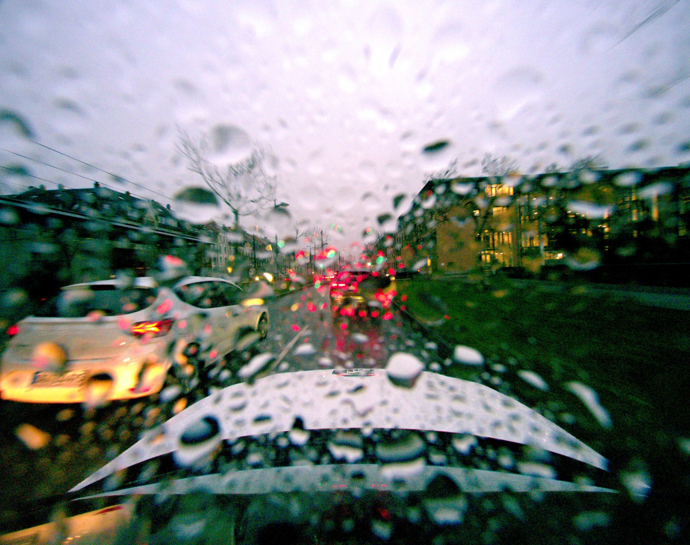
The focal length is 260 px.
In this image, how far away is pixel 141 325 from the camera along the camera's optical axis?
2.53 meters

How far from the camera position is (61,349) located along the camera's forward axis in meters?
2.11

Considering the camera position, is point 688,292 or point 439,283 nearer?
point 688,292

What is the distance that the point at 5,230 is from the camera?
153 inches

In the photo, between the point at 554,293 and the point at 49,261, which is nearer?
the point at 49,261

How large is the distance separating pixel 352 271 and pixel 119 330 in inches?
266

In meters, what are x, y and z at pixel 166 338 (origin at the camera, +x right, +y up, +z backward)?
(-1.96, -0.72, -2.76)

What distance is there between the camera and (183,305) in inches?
124

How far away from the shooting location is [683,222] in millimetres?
13096

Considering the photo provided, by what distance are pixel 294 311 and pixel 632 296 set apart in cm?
1109

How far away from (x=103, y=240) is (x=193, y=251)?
3210mm

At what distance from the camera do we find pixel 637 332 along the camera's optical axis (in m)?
4.55

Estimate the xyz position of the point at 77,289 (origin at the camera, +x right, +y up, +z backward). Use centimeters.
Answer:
(-256, -18, -243)

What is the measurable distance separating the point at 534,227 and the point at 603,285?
31.8 feet

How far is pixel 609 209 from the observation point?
18.6 metres

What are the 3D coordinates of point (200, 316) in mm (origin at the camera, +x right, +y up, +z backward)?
(-2005, -595, -3454)

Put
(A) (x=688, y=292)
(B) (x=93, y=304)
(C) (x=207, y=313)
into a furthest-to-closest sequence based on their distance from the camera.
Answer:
(A) (x=688, y=292) → (C) (x=207, y=313) → (B) (x=93, y=304)

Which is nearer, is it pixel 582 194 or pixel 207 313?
pixel 207 313

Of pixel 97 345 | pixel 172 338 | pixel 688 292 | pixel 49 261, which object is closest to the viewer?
pixel 97 345

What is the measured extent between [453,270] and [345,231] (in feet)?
111

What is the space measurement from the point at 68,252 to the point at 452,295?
11766 millimetres

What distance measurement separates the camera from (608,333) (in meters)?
4.60

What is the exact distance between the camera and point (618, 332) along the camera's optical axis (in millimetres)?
4701
